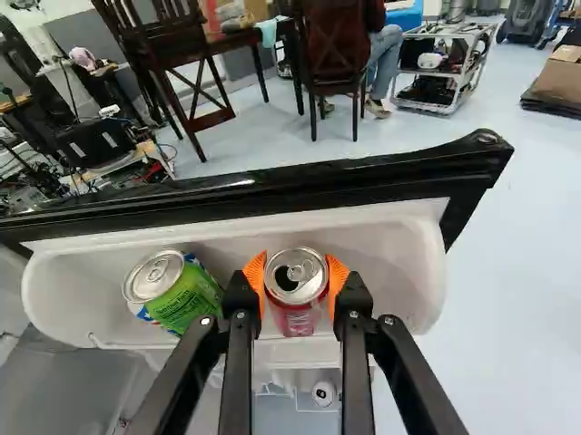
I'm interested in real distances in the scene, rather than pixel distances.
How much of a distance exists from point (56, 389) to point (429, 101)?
8.313ft

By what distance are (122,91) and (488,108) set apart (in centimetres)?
347.3

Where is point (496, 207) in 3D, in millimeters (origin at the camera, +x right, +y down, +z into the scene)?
(1039, -96, 1134)

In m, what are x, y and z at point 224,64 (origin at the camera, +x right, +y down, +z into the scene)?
(-1.029, -2.223, 2.959)

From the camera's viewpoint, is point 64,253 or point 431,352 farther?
point 431,352

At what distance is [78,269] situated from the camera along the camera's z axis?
223 mm

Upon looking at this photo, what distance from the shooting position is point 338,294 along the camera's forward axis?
0.143 meters

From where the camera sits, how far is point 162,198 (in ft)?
0.548

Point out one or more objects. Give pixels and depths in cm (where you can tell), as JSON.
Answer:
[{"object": "red can", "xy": [297, 319], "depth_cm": 18.5}, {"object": "green can", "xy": [188, 294]}]

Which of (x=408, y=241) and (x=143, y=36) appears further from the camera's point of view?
(x=143, y=36)

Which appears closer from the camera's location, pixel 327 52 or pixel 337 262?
pixel 337 262

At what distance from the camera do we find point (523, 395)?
62.2 cm

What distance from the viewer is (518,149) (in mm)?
1413

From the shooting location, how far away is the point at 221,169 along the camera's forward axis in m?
1.776

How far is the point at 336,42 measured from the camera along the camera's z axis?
137.5 centimetres

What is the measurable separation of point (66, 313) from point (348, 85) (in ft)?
5.844

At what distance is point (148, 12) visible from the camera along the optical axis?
209.5 cm

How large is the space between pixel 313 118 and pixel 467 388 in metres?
1.797
